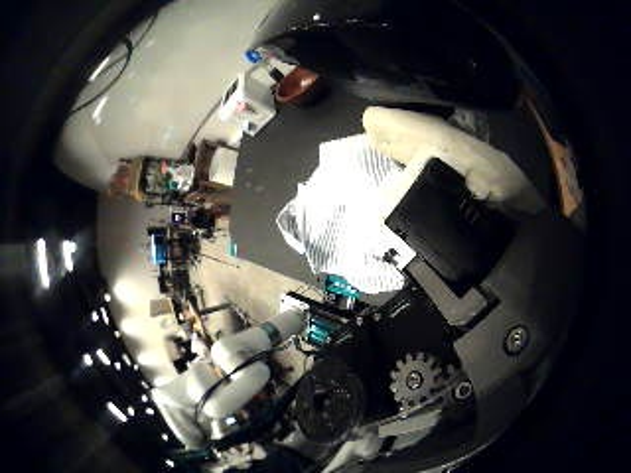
Q: From where the camera is, is the spot at (320, 154) the more distant one compared to the spot at (265, 282)? Return a boolean.
A: false
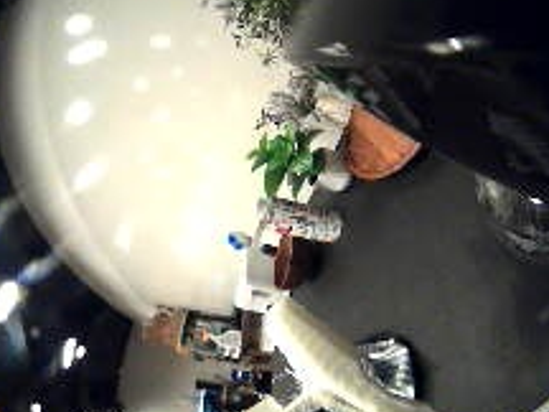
Q: From where the camera is, is the spot at (446, 281) the more distant one compared to the spot at (407, 158)? Return a boolean.
A: false
